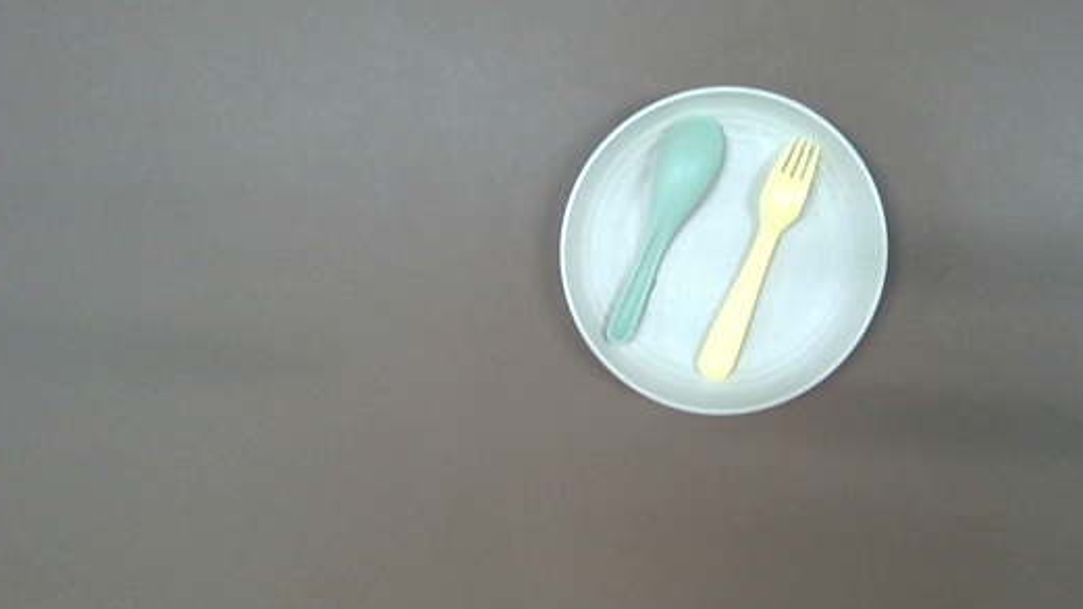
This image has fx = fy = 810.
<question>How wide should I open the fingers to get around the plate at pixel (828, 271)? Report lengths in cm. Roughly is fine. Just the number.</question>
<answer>20</answer>
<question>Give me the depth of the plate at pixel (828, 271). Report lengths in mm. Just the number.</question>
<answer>512</answer>
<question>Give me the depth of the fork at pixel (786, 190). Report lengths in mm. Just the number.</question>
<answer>489</answer>
